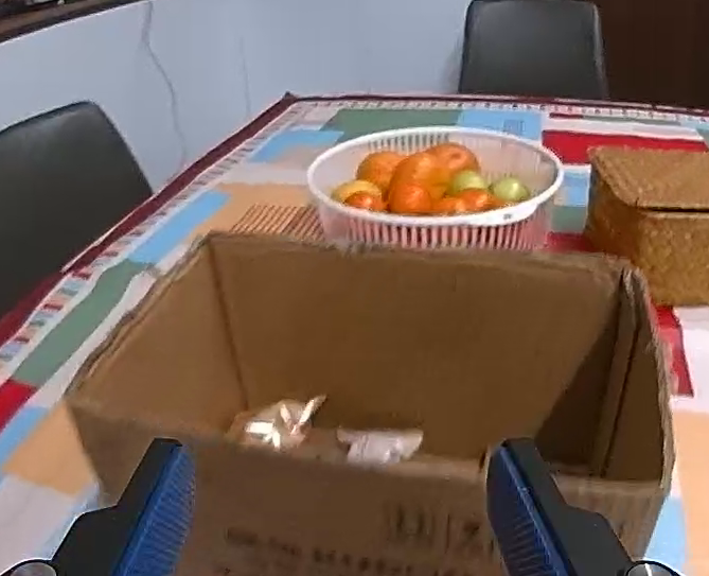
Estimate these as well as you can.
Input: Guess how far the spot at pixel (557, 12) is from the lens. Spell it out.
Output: one hundred fifty-seven centimetres
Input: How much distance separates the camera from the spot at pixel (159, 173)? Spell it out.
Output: one hundred sixty-eight centimetres
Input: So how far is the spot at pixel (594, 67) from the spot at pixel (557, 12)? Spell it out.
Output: eighteen centimetres
